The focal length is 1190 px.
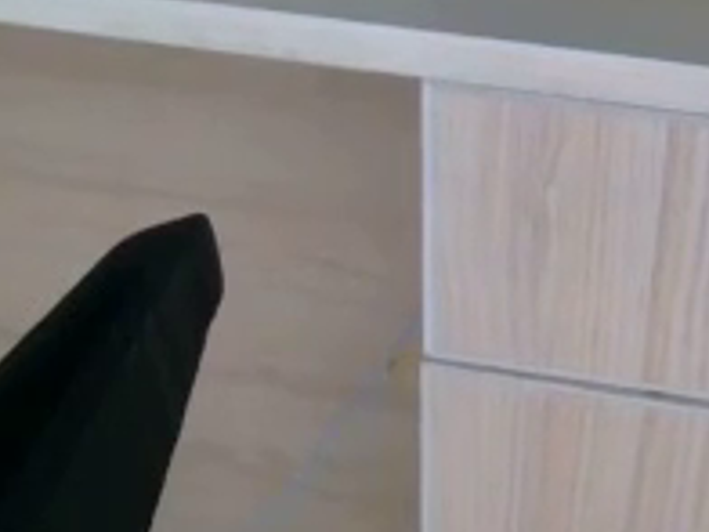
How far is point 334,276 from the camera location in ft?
3.802

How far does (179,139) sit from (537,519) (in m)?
0.652

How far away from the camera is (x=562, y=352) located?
0.500 m

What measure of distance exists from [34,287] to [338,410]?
0.326m

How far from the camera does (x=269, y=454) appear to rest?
133.6 centimetres

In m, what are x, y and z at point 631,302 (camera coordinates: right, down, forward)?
(0.113, 0.016, 0.474)

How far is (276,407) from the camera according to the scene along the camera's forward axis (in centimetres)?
129.0

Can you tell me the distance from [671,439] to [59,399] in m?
0.444

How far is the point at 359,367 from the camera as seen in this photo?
121.8 cm

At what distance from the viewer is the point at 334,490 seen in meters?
1.338

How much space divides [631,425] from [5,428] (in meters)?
0.443

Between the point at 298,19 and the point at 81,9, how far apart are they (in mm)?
84

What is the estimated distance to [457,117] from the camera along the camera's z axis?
453mm

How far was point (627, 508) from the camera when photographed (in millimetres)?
541

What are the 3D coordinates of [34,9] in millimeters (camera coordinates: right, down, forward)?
(-114, -94, 481)

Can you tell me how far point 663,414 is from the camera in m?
0.502

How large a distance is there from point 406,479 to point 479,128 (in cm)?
87.4

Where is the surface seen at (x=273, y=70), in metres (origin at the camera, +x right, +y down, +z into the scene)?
(-0.061, -0.162, 1.046)
